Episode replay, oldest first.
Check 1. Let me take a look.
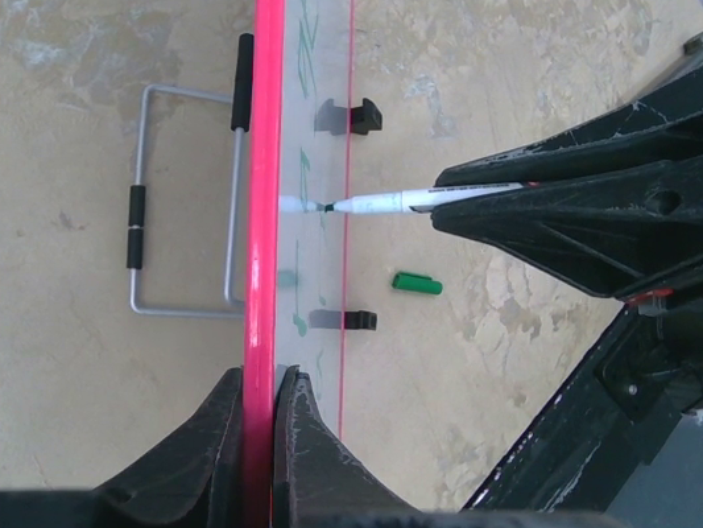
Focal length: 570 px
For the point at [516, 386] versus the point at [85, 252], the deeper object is the point at [516, 386].
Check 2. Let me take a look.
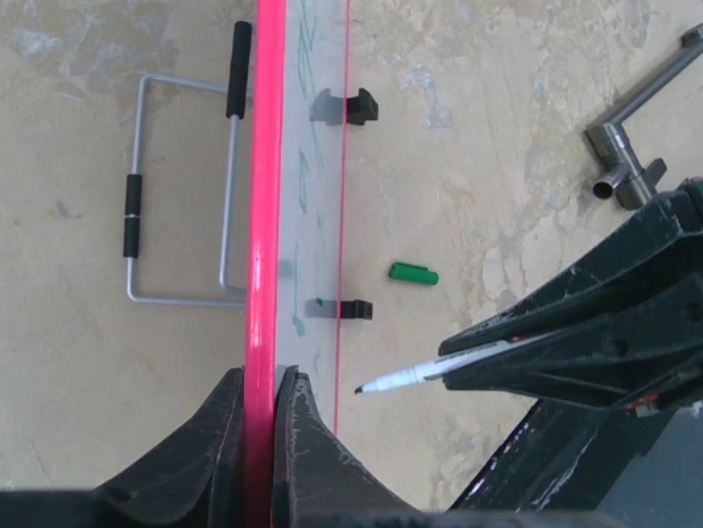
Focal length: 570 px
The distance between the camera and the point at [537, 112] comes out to fifty-three centimetres.
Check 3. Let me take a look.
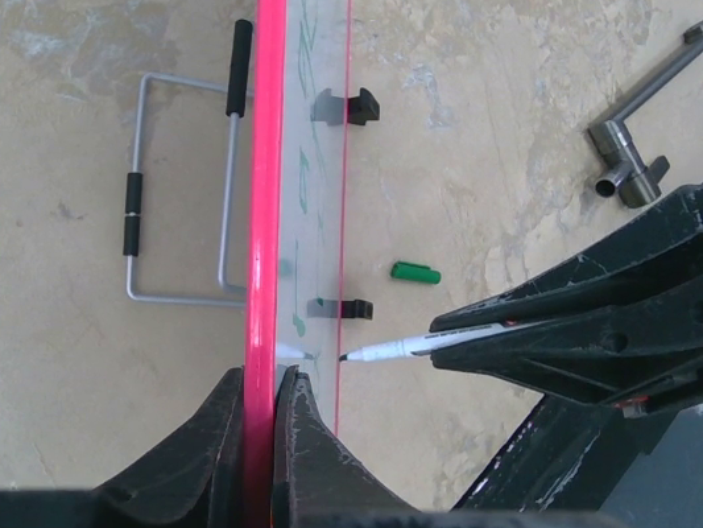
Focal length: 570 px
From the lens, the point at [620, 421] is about fifty-four centimetres away.
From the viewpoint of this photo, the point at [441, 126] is forty-eight centimetres away.
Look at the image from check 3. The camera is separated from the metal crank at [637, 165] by fifty-four centimetres.
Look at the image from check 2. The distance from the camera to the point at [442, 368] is twenty-seven centimetres.
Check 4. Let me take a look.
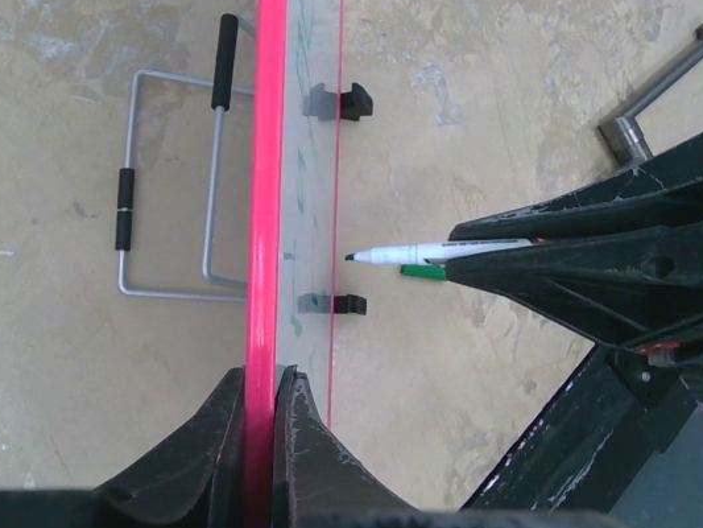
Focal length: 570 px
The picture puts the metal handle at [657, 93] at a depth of fifty-six centimetres.
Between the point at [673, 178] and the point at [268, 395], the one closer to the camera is the point at [268, 395].
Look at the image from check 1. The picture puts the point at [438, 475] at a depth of forty-six centimetres.
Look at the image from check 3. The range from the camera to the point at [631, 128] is fifty-eight centimetres.
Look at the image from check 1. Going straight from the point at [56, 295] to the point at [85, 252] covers three centimetres.
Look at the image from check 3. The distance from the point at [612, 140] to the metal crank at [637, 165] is three centimetres.
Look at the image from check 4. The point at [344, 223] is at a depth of forty-four centimetres.
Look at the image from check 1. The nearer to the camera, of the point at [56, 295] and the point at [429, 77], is the point at [56, 295].
